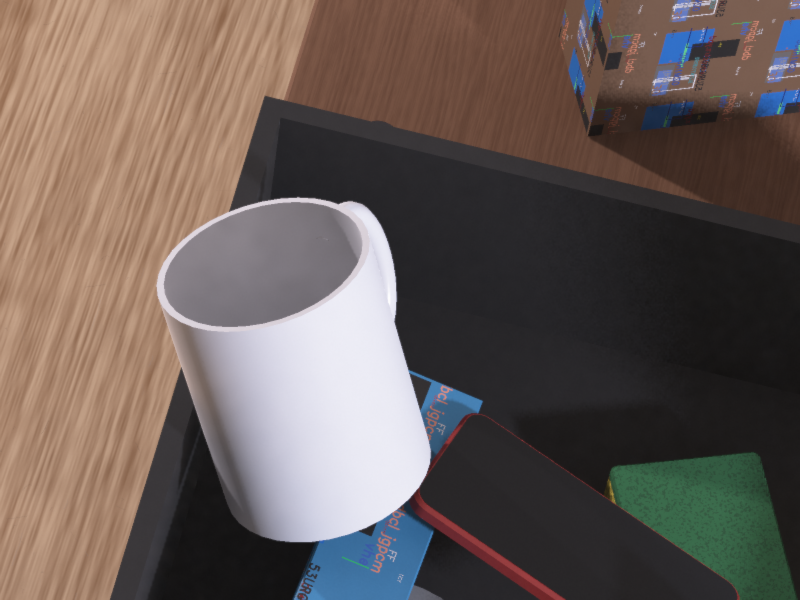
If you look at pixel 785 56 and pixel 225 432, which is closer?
pixel 225 432

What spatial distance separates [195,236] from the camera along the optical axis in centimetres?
150.2

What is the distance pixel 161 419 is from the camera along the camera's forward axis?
8.074ft

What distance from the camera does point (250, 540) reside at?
1622mm

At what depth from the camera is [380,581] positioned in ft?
4.973

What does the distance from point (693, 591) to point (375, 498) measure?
0.152 m

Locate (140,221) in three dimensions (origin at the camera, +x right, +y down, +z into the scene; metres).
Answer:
(-0.183, -0.055, 2.548)

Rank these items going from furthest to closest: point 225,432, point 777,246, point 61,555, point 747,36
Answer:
point 61,555
point 747,36
point 777,246
point 225,432

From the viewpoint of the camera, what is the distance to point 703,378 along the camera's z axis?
1.694 metres

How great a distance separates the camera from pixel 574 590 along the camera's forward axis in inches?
59.99

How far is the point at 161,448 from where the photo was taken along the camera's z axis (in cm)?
150.7

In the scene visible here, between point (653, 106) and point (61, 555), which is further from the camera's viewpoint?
point (61, 555)

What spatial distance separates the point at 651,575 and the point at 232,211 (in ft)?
0.783

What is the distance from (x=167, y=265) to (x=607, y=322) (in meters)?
0.273

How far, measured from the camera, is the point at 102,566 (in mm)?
2394

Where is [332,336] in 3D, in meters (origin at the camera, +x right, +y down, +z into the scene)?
(-0.027, 0.015, 1.451)

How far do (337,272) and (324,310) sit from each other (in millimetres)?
79

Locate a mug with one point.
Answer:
(303,378)
